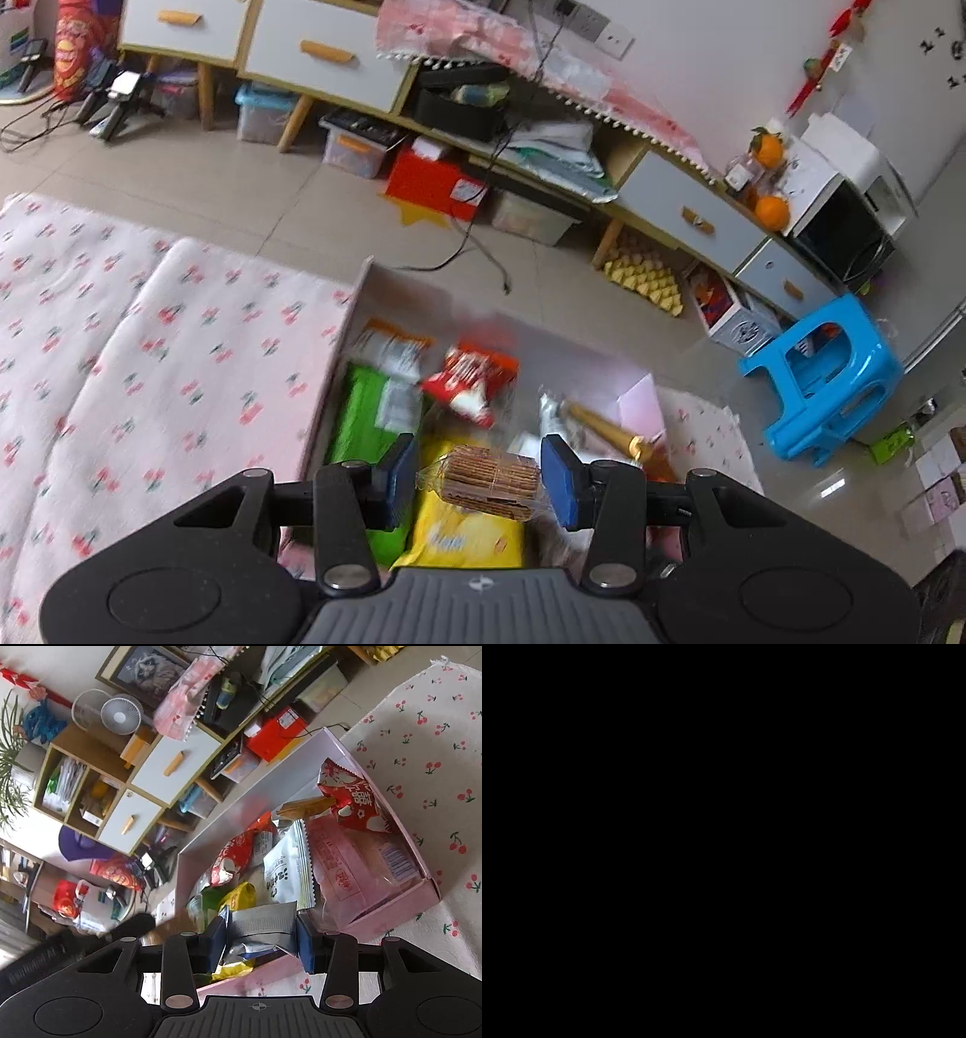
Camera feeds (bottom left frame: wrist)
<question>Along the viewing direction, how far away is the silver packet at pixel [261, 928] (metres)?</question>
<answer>0.12 metres.</answer>
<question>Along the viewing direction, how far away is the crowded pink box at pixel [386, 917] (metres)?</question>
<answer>0.14 metres.</answer>
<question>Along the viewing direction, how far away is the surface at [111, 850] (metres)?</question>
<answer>1.37 metres.</answer>
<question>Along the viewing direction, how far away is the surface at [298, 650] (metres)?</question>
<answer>0.73 metres.</answer>
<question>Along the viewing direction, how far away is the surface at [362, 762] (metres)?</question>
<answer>0.25 metres.</answer>
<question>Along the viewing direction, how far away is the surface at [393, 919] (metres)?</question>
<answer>0.15 metres.</answer>
